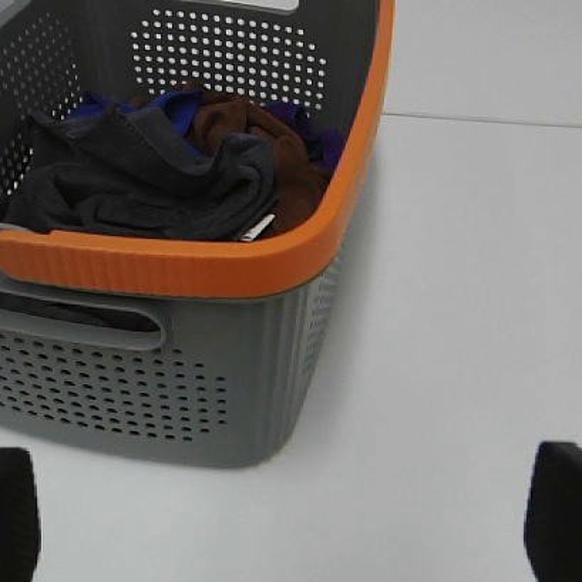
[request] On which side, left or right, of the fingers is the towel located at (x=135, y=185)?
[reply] left
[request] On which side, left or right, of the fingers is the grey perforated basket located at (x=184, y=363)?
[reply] left
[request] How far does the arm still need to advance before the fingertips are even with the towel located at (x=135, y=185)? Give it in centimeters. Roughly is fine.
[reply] about 36 centimeters
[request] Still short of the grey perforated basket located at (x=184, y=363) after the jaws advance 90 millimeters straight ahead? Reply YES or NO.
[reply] YES
